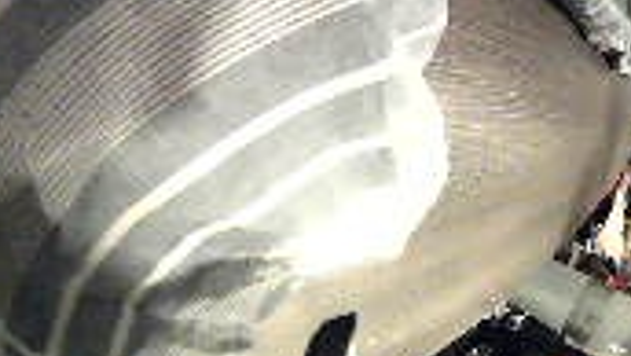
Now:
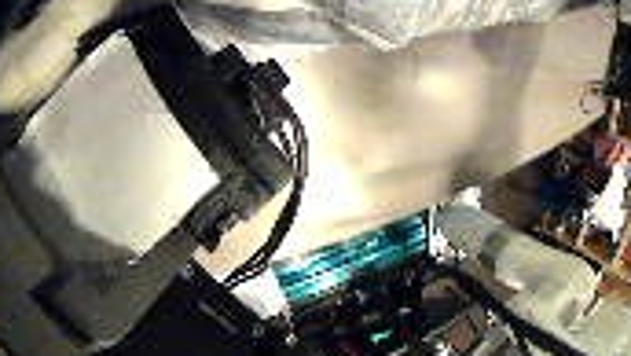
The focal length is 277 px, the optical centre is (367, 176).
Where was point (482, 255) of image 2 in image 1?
[569, 324]
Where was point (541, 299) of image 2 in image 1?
out of view
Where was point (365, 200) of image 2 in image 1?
[481, 288]
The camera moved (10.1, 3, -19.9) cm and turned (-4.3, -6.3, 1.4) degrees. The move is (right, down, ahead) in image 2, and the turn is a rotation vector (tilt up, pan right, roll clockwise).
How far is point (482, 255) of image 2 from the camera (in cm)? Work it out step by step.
Match in image 1: (569, 324)
Lens distortion: too large to triangulate
Depth by eye: about 47.6 cm
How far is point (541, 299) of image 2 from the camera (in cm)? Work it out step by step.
Match in image 1: out of view, so can't triangulate
Depth by eye: about 35.2 cm
